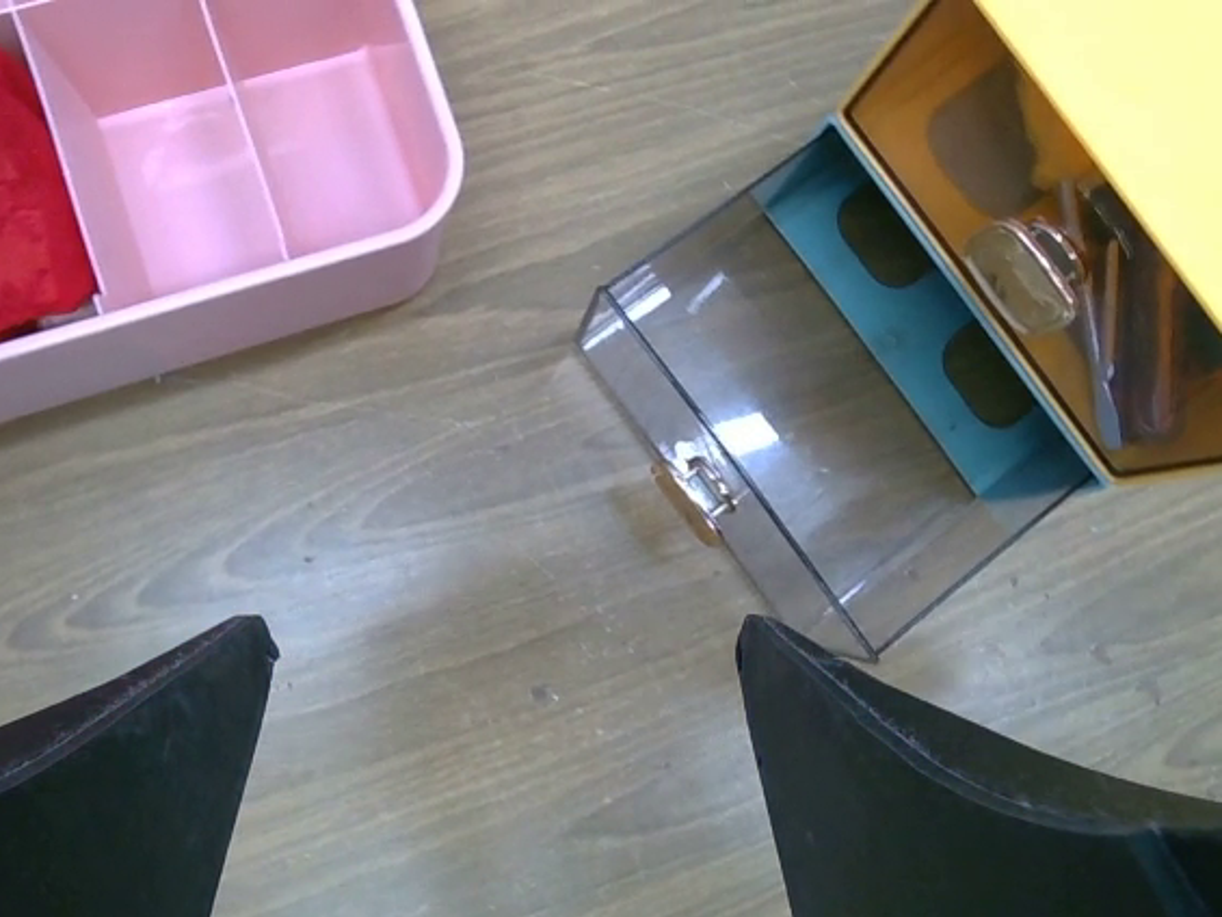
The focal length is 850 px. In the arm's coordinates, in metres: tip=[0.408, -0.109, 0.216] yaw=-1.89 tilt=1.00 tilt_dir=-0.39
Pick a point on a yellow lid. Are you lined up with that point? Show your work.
Yellow lid: at (1127, 70)
Where the gripper would land if lowered straight down: (470, 633)
Gap right in the picture ≈ 0.173 m
Gap up in the picture ≈ 0.150 m
Picture right, in the arm's axes = (cos(yaw), sin(yaw)) = (cos(-1.89), sin(-1.89)) = (-0.314, -0.949)
Picture up, in the arm's axes = (-sin(yaw), cos(yaw)) = (0.949, -0.314)
Move = gap right * picture right + gap up * picture up = 0.173 * (-0.314, -0.949) + 0.150 * (0.949, -0.314) = (0.088, -0.211) m
New position = tip + move = (0.408, -0.109) + (0.088, -0.211) = (0.496, -0.320) m
Distance to move = sqrt(0.088^2 + (-0.211)^2) = 0.229 m
Lined up (within 0.02 m)? 0.229 >= 0.02, so no
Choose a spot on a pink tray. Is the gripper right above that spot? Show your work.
Pink tray: at (215, 247)
Where the gripper would land if lowered straight down: (470, 633)
Gap right in the picture ≈ -0.104 m
Gap up in the picture ≈ 0.155 m
Picture right, in the arm's axes = (cos(yaw), sin(yaw)) = (cos(-1.89), sin(-1.89)) = (-0.314, -0.949)
Picture up, in the arm's axes = (-sin(yaw), cos(yaw)) = (0.949, -0.314)
Move = gap right * picture right + gap up * picture up = -0.104 * (-0.314, -0.949) + 0.155 * (0.949, -0.314) = (0.180, 0.050) m
New position = tip + move = (0.408, -0.109) + (0.180, 0.050) = (0.588, -0.059) m
Distance to move = sqrt(0.180^2 + 0.050^2) = 0.187 m
Lined up (within 0.02 m)? 0.187 >= 0.02, so no
